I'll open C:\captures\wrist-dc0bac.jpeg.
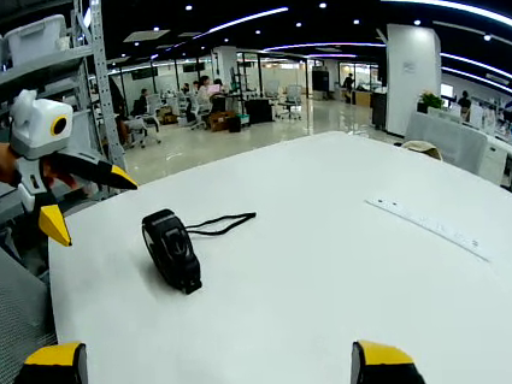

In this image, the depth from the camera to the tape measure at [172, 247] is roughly 28.2 centimeters.
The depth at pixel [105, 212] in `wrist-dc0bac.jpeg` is 49.7 centimeters.
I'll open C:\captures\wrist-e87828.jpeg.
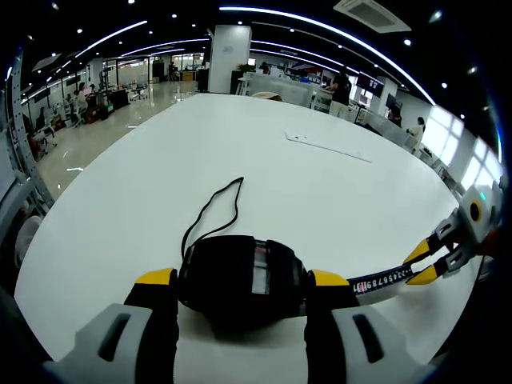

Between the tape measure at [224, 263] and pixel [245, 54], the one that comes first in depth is the tape measure at [224, 263].
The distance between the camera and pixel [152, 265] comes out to 14.6 centimeters.
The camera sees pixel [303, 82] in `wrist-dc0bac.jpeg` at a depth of 656.1 centimeters.
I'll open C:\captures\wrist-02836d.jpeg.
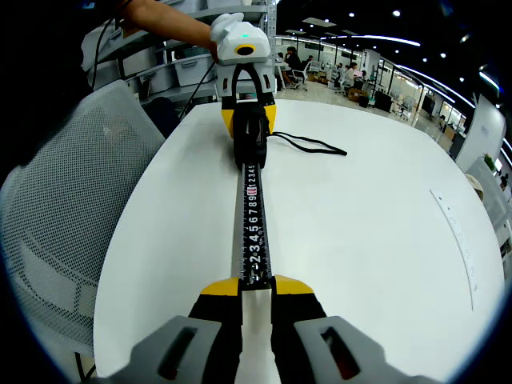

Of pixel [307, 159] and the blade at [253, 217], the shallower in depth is the blade at [253, 217].
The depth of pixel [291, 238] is 17.4 centimeters.
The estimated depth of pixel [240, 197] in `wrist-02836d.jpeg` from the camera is 21.2 centimeters.
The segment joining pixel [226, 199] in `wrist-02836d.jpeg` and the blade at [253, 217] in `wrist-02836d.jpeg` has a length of 6.2 centimeters.
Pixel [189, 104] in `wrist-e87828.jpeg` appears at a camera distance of 62.1 centimeters.
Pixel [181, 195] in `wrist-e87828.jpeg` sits 22.6 centimeters from the camera.
